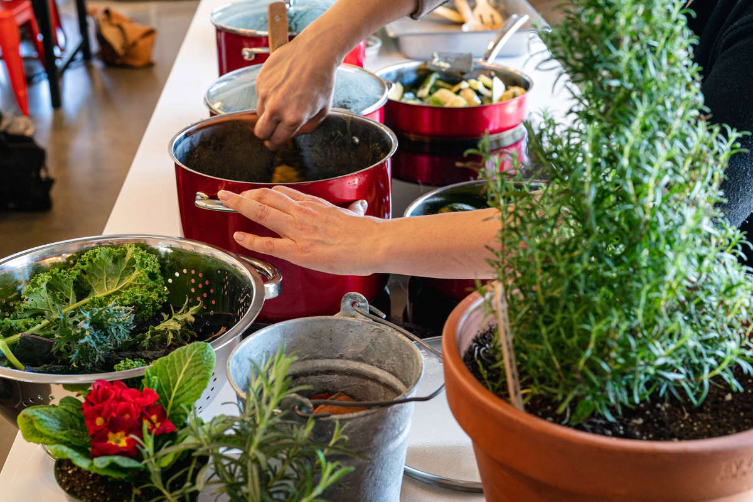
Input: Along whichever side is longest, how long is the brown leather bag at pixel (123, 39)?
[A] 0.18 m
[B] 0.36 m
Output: [B]
